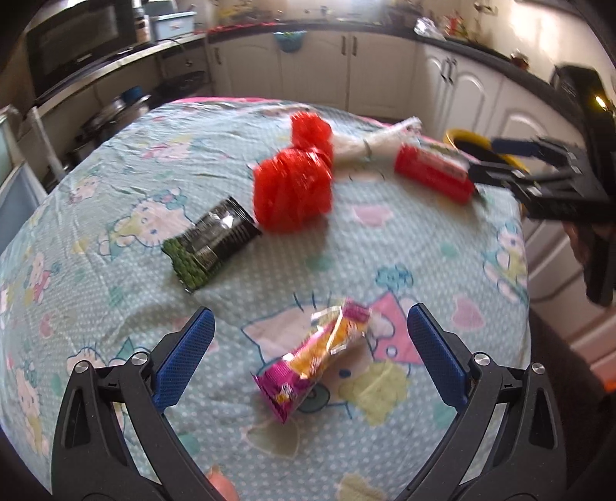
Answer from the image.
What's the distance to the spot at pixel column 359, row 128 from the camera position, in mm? ~307 mm
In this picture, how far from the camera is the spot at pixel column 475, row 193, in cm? ~22.4 cm
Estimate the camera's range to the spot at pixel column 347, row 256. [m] ~0.176 m
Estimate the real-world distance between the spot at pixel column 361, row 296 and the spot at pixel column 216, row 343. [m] ~0.102 m
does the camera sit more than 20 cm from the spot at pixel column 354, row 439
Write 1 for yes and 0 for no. 0
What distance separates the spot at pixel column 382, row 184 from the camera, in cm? ~22.9 cm
